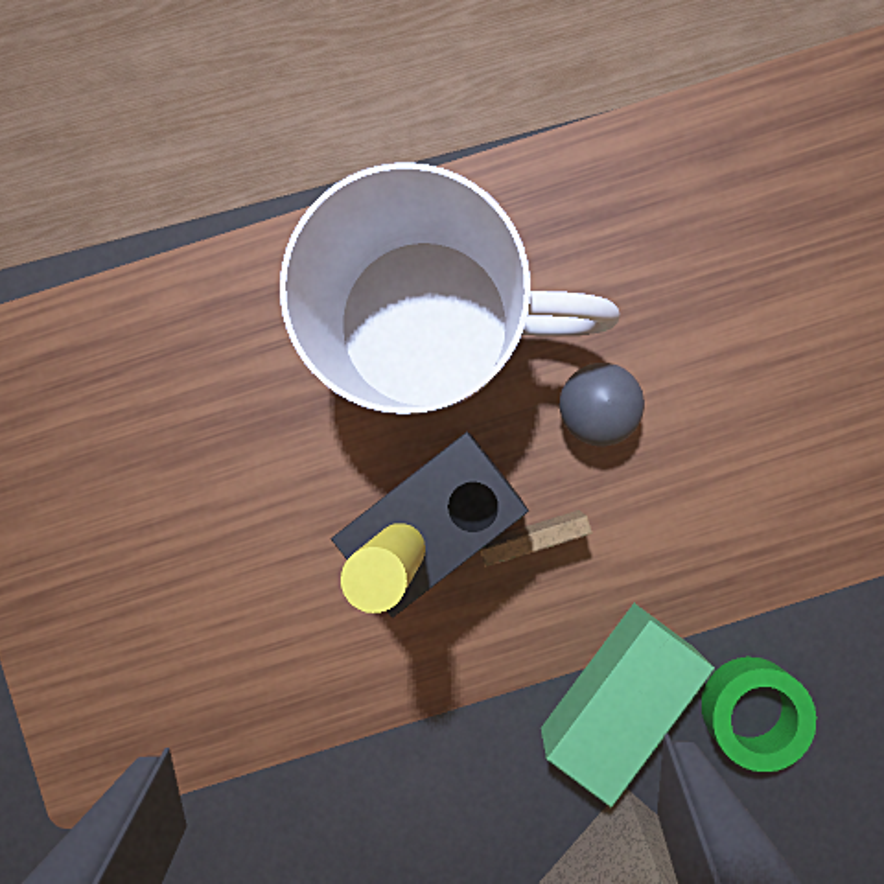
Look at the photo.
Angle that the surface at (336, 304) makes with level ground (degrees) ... 85
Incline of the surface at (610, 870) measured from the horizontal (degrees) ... 90
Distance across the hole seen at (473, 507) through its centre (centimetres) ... 2
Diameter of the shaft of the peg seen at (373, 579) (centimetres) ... 2
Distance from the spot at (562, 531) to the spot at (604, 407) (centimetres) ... 6
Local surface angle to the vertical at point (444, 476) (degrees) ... 90
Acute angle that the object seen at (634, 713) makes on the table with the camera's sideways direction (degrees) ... 53
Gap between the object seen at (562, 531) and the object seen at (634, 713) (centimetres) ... 5
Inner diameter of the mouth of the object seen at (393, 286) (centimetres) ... 9
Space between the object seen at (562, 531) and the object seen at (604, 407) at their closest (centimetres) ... 3
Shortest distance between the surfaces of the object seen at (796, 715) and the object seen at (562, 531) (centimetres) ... 10
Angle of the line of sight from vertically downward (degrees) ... 4
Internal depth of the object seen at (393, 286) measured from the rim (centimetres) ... 8
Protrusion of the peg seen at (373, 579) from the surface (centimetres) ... 6
